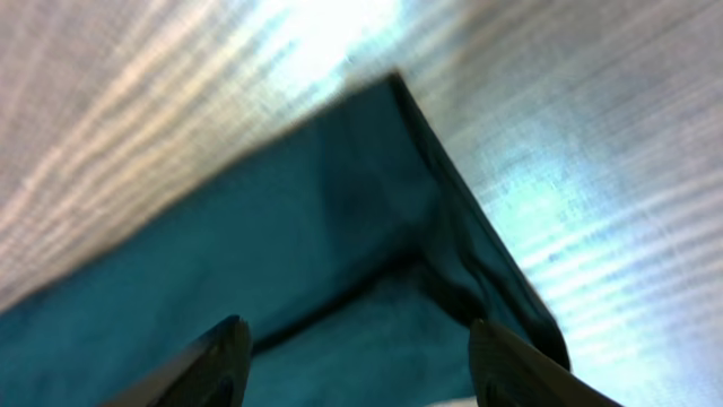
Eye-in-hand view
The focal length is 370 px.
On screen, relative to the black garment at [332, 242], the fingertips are lower.
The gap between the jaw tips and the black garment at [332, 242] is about 7.6 centimetres.
